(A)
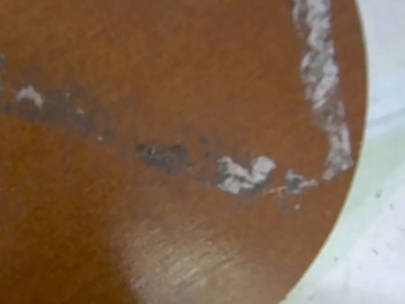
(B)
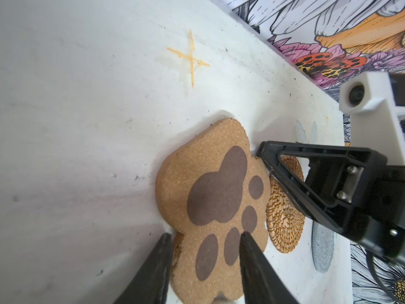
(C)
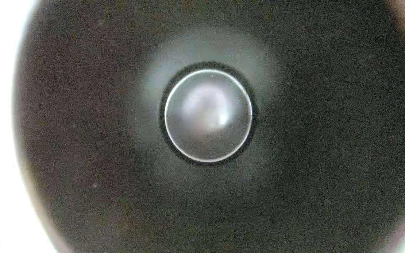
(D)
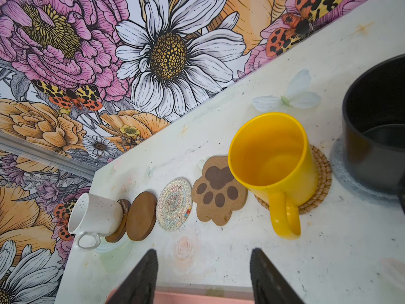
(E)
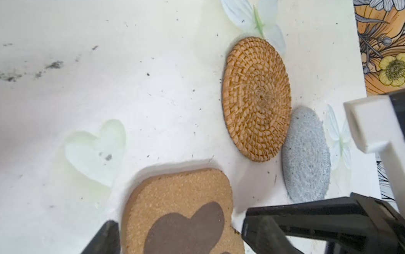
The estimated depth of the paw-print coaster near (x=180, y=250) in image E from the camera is 17.3 cm.
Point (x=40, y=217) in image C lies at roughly 5.6 cm from the camera.
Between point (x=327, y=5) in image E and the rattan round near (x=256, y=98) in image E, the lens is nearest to the rattan round near (x=256, y=98) in image E.
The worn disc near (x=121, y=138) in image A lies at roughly 7.3 cm from the camera.
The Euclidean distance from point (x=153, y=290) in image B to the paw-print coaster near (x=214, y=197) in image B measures 6.2 cm.
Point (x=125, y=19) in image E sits 14.7 cm from the camera.
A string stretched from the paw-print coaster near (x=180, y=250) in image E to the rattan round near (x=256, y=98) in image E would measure 13.0 cm.
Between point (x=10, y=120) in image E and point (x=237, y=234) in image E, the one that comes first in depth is point (x=10, y=120) in image E.
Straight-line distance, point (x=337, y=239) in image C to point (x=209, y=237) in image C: 6.2 cm.
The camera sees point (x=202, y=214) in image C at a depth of 8.4 cm.
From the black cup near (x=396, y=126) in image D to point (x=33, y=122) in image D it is 83.8 cm.
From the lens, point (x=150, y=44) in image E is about 16.0 cm away.
